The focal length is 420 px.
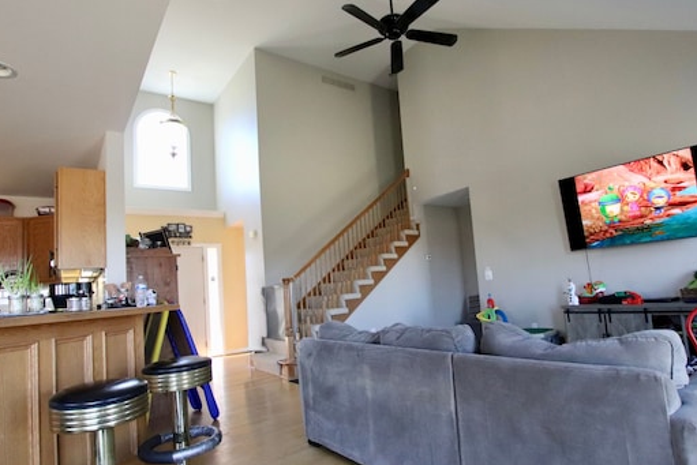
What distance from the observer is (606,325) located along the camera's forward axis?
444 cm

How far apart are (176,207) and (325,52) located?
158 inches

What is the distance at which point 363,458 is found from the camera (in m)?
2.49

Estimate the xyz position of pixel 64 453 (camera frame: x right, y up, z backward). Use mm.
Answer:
(-1636, -1283, -2539)

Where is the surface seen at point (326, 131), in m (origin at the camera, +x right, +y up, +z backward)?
(-0.39, 1.90, -8.14)

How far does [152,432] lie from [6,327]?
1.73 m

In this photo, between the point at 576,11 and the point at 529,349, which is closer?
the point at 529,349

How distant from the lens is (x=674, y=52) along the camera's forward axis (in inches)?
166

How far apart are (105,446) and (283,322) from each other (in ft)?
15.4

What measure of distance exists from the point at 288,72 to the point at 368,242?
3.38 metres

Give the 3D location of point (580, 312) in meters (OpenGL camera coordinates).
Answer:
(2.66, -0.92, -4.68)

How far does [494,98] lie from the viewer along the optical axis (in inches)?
234

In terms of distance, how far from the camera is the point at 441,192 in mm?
6783

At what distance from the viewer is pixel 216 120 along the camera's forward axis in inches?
356

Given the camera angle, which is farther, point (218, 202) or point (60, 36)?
point (218, 202)

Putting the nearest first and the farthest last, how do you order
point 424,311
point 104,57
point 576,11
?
point 104,57
point 576,11
point 424,311

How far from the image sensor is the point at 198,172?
8.79 m

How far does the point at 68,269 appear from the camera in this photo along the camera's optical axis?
3.84 m

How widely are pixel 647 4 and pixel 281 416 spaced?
193 inches

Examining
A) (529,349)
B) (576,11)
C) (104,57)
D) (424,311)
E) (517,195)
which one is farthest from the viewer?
(424,311)

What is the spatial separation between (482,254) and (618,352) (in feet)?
15.2

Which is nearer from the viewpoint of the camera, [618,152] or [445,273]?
[618,152]

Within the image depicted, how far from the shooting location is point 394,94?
362 inches
